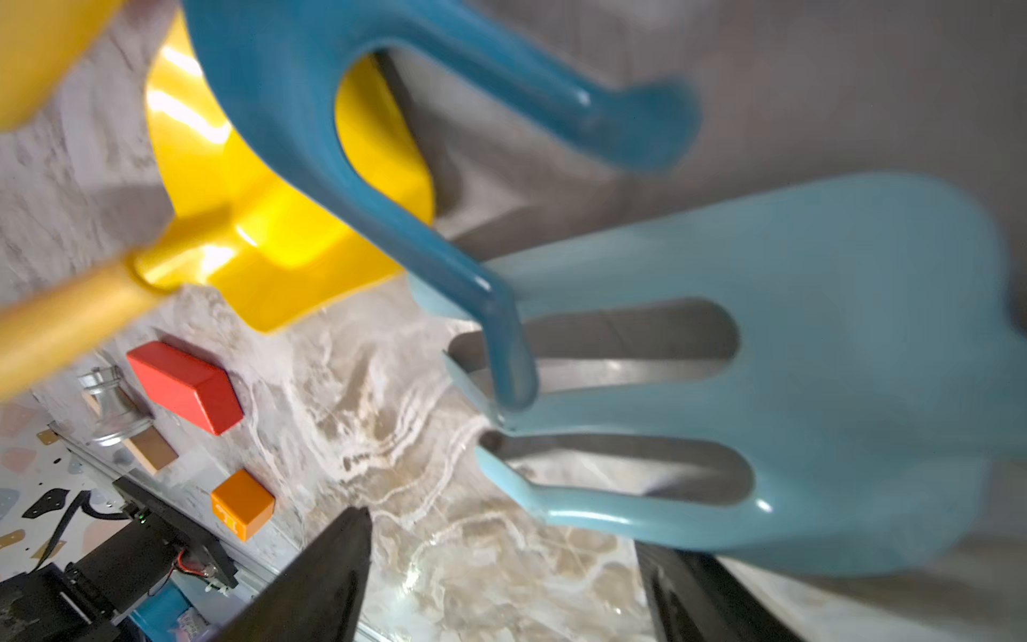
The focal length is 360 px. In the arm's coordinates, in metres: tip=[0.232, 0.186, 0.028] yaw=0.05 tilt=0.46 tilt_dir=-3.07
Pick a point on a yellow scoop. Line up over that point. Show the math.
Yellow scoop: pixel (251, 239)
Where the gripper would land: (532, 475)
Offset right in the picture ≈ -0.086 m
Offset up in the picture ≈ 0.059 m
Picture right, in the arm's axes = (cos(yaw), sin(yaw)) = (cos(0.05), sin(0.05)) = (0.999, 0.050)
Picture up, in the arm's axes = (-sin(yaw), cos(yaw)) = (-0.050, 0.999)
Move = offset right × picture right + offset up × picture up = -0.086 × (0.999, 0.050) + 0.059 × (-0.050, 0.999) = (-0.089, 0.055) m
Target = tip + move = (0.232, 0.186) + (-0.089, 0.055) = (0.143, 0.241) m
Length of the move = √((-0.089)² + 0.055²) = 0.105 m
Lined up already (within 0.02 m)? 0.105 ≥ 0.02, so no
